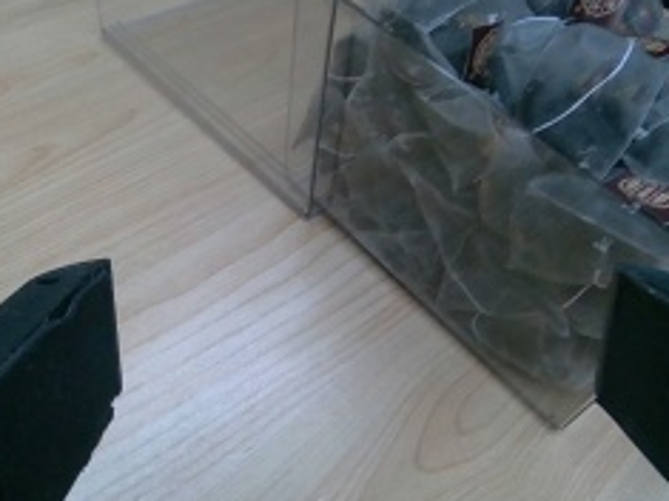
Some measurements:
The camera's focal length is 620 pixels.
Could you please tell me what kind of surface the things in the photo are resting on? They are resting on a surface with a light wood grain.
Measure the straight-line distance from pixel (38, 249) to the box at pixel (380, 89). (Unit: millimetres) 153 mm
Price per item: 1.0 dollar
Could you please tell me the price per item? The price per item is 1.0 dollar.
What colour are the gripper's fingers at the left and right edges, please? Black
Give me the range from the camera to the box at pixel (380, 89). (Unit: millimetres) 215 mm
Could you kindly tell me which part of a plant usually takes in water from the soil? The roots usually take in water from the soil.
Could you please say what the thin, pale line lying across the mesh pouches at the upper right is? It appears to be a white string attached to one of the pouches.
